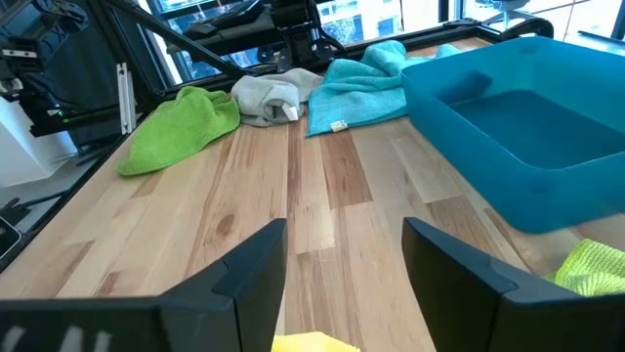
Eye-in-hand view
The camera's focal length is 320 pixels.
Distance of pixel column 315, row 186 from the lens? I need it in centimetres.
Roughly 35.0 cm.
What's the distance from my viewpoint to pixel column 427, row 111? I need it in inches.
Roughly 13.6 in.
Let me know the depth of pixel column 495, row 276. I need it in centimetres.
Roughly 6.6 cm.
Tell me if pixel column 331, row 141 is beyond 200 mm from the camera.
Yes.
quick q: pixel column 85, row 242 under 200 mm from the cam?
No.
